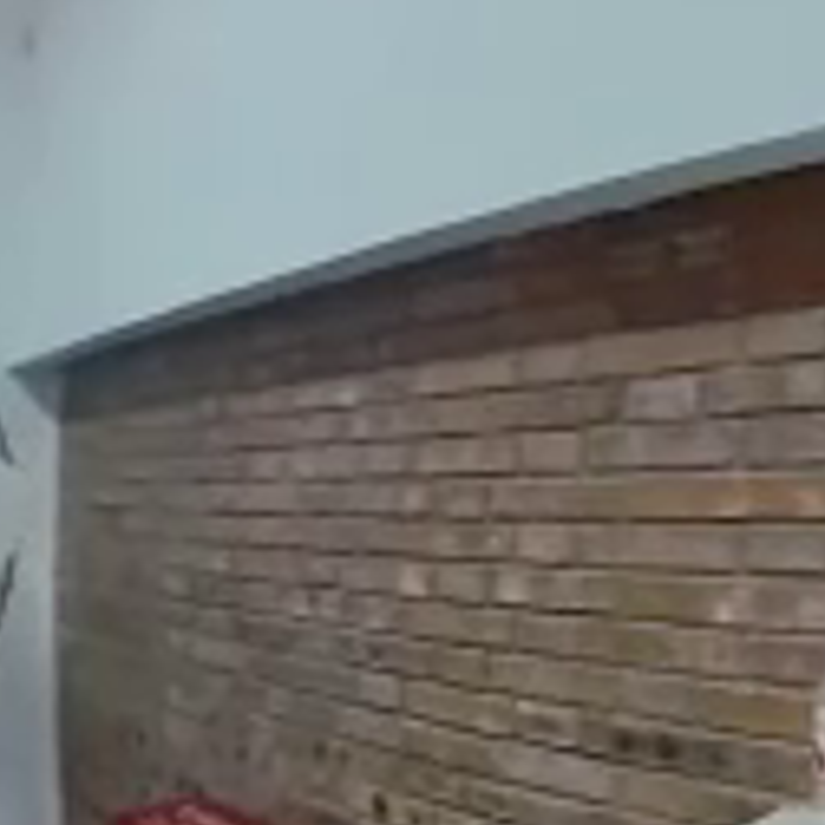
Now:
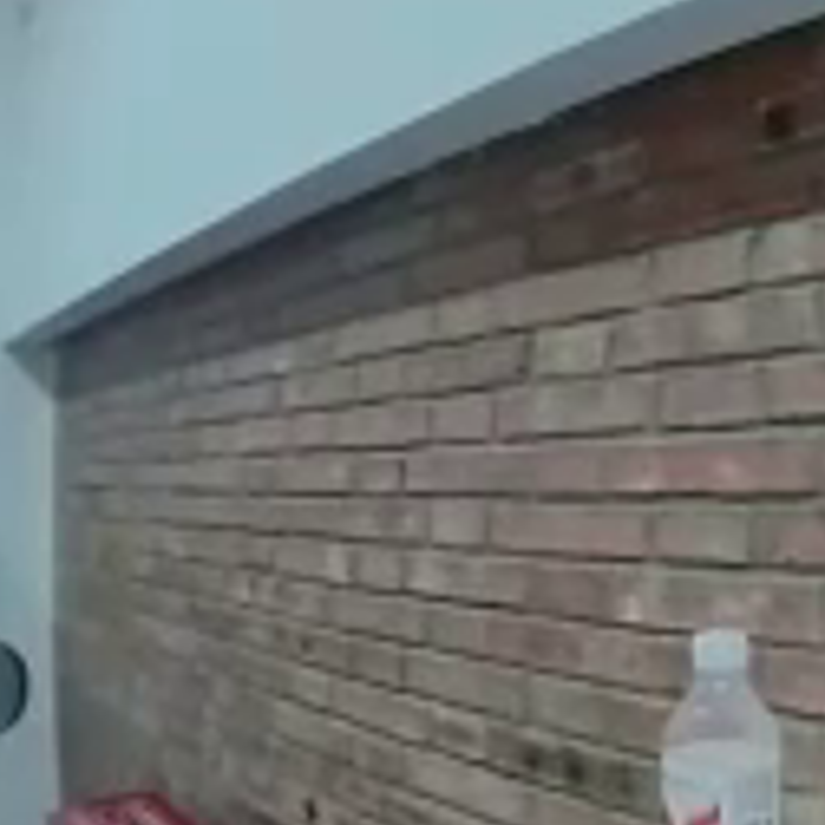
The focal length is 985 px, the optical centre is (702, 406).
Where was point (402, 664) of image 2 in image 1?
[484, 667]
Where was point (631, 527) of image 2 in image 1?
[721, 544]
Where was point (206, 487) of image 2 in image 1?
[256, 509]
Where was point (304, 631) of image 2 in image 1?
[373, 641]
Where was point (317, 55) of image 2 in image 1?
[416, 128]
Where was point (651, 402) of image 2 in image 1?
[740, 443]
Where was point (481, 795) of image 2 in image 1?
[569, 778]
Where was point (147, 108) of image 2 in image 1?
[202, 152]
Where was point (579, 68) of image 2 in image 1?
[692, 171]
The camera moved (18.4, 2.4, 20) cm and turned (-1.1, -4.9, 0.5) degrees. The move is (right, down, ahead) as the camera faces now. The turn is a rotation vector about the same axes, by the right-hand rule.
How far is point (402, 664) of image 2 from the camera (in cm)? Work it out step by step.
Same point in image 1: (484, 667)
Lens distortion: too large to triangulate
Depth by eye ≈ 115.9 cm
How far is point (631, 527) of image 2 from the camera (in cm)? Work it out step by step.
Same point in image 1: (721, 544)
Lens distortion: small
With the camera's turn undone = (721, 544) rotated by (1.1, 4.9, -0.5) degrees = (807, 525)
Shift in x = 807 - 631 = 176 px
Pixels from centre = 807 - 702 = 105 px
Depth = (focal length * move right - pixels from centre * move ahead) / shift = (985 * 18.4 - 105 * 20) / 176 = (18124 - 2100) / 176 = 16024 / 176 = 91.0 cm
